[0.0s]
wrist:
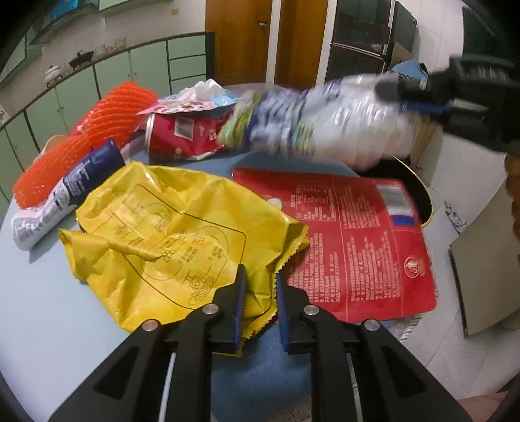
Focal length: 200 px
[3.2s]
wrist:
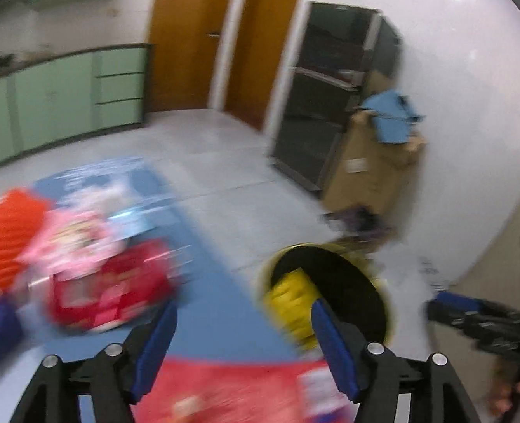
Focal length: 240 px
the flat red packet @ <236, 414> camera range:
5.0 in
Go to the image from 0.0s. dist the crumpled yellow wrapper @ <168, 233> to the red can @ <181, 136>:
4.8 in
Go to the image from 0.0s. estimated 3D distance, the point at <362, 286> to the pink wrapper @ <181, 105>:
10.2 in
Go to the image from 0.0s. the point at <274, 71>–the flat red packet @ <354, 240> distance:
116.7 in
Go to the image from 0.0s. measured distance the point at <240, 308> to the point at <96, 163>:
7.7 in
